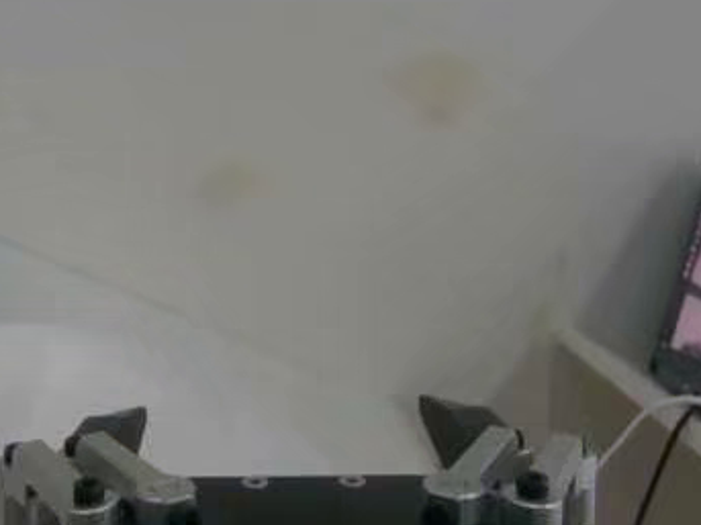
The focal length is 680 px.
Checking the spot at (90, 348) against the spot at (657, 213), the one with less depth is the spot at (90, 348).
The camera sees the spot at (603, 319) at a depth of 80.1cm.
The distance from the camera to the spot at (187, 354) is 60.4cm.
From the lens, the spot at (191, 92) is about 63.6cm away.
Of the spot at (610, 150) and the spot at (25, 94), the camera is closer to the spot at (25, 94).
